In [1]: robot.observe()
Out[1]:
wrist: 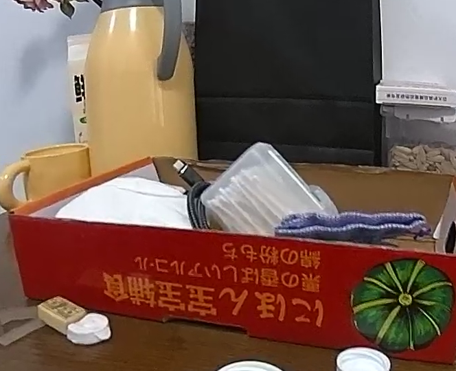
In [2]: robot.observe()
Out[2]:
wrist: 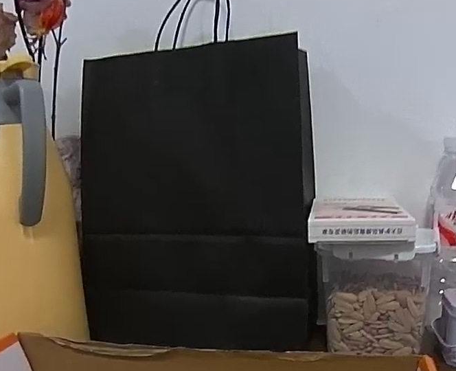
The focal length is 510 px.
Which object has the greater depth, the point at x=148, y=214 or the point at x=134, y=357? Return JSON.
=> {"result": "point at x=148, y=214"}
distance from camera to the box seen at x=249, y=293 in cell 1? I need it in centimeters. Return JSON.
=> {"result_cm": 30.5}
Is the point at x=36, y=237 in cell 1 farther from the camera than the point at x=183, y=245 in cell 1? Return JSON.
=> {"result": true}
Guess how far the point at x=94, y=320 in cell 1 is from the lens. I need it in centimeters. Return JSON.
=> {"result_cm": 32.5}
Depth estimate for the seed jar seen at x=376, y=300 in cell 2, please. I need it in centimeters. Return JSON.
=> {"result_cm": 46.8}
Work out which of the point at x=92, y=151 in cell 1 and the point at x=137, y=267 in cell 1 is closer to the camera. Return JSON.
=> {"result": "point at x=137, y=267 in cell 1"}
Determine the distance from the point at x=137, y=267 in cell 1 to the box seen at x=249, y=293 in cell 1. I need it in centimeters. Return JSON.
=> {"result_cm": 7.9}
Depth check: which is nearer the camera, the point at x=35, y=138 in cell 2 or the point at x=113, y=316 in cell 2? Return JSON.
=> {"result": "point at x=35, y=138 in cell 2"}
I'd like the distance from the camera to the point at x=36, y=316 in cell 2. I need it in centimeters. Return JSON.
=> {"result_cm": 43.9}
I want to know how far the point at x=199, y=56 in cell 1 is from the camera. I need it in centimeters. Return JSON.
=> {"result_cm": 70.2}
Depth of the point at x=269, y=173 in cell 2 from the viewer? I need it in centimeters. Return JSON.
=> {"result_cm": 48.8}
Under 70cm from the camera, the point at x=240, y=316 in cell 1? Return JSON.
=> {"result": true}
